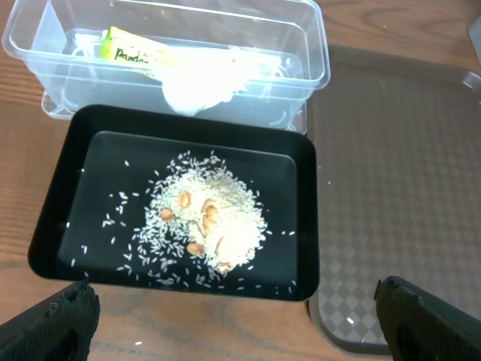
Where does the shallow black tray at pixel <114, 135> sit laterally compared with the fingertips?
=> It's 0.141 meters to the left.
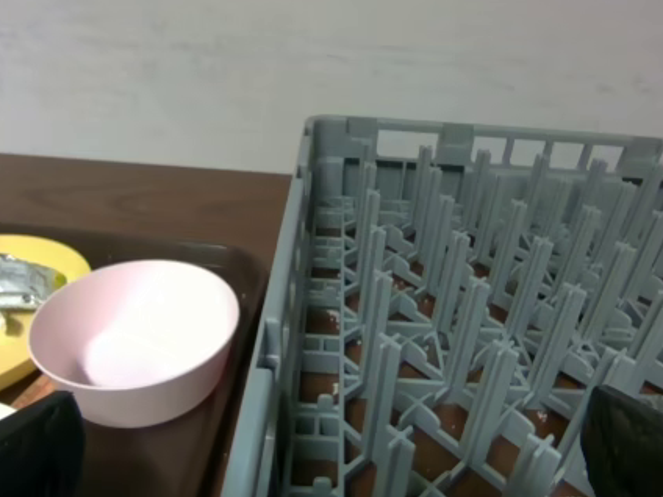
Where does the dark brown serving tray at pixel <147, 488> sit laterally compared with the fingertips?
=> It's 0.089 meters to the left.
